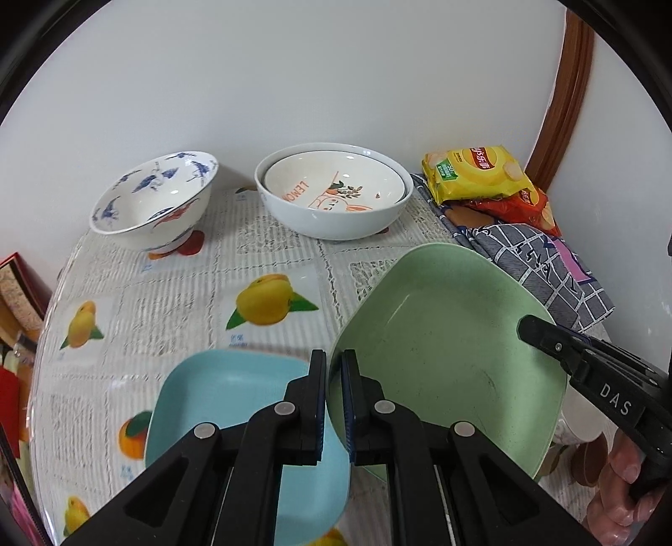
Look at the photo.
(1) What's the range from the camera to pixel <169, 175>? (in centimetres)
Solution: 29.8
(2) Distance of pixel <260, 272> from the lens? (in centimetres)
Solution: 26.9
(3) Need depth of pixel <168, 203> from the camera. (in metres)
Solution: 0.307
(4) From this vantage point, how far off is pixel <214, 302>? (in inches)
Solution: 9.4
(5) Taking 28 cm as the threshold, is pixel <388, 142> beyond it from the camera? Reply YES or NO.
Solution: YES.
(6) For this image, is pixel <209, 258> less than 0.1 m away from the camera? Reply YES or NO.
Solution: NO.
